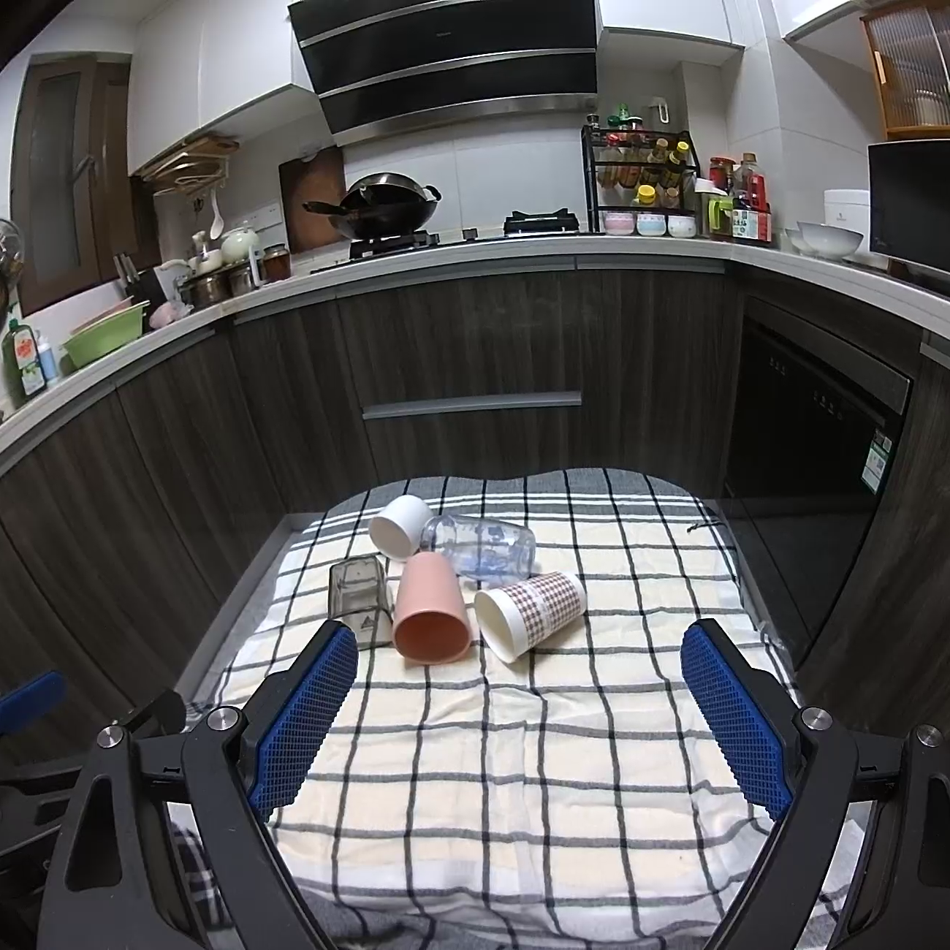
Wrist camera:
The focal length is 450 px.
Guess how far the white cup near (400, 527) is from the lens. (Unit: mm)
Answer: Looks like 517 millimeters.
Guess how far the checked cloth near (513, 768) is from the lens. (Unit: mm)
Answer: Looks like 319 millimeters.
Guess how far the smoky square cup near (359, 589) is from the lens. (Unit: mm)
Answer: Looks like 510 millimeters.
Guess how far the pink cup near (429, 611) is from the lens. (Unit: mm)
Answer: Looks like 383 millimeters.
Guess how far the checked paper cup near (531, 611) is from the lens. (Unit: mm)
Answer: Looks like 395 millimeters.
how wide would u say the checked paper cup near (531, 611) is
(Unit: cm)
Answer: I'd estimate 5.9 centimeters.
